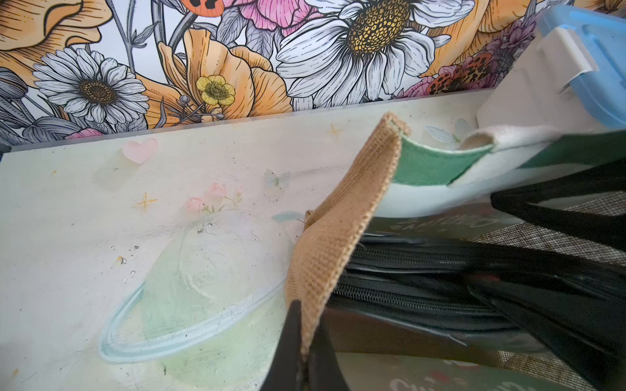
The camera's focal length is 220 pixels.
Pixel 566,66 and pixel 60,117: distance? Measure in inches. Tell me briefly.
The distance separating pixel 566,66 and pixel 60,117 is roughly 29.8 inches.
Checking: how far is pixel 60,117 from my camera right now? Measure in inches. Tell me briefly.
The z-distance from the camera to pixel 60,117 is 13.6 inches.
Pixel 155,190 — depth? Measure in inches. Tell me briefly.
Pixel 155,190 has a depth from the camera of 13.0 inches.
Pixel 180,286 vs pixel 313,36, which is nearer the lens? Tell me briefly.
Looking at pixel 180,286 and pixel 313,36, the camera sits closer to pixel 180,286.
